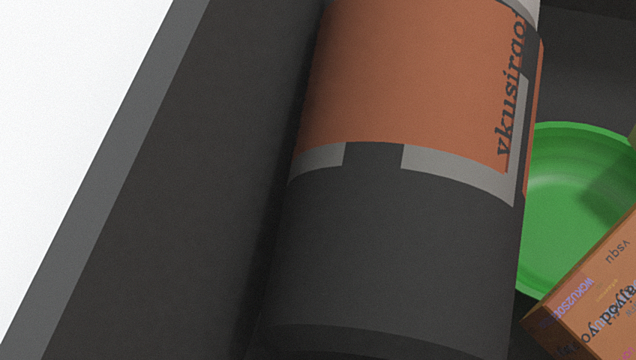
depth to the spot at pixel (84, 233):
19.1 cm.
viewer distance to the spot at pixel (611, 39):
46.3 cm.
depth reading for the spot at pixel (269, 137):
32.7 cm.
